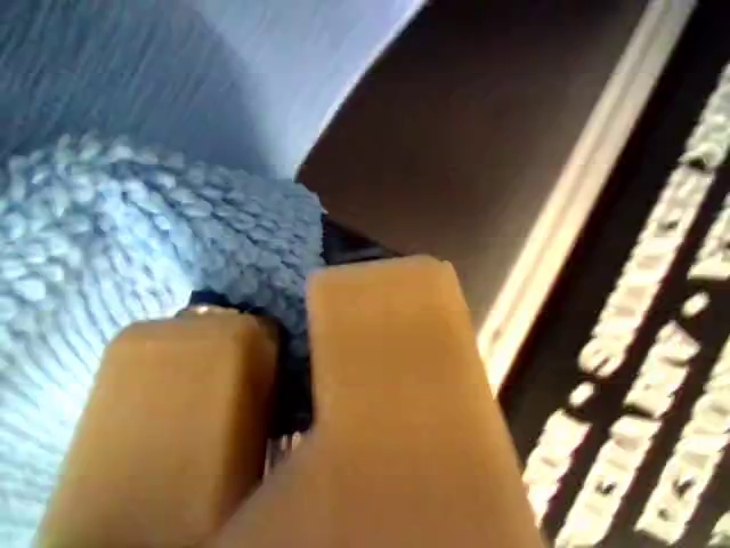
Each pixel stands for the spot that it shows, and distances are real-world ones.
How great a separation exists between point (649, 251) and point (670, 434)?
137 mm

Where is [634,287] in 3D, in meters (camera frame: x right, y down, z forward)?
(0.202, -0.007, 0.444)

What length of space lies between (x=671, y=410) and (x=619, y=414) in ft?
0.116

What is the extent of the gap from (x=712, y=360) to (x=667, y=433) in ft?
0.202

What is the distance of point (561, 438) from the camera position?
0.449 metres

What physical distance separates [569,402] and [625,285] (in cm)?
10.0

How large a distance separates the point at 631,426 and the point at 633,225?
0.506 feet

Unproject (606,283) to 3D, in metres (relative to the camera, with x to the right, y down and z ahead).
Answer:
(0.183, -0.010, 0.452)

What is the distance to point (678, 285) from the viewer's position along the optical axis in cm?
43.2

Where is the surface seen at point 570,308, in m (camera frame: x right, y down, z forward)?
(0.157, 0.010, 0.457)

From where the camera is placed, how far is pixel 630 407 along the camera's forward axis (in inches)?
17.01

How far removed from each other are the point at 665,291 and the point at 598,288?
0.157 feet

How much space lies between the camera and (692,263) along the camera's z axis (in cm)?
43.2

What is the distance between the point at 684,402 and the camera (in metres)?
0.418

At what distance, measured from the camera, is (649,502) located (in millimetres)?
416

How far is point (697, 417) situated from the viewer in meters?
0.413

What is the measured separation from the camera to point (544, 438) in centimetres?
45.5

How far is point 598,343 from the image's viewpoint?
448 millimetres
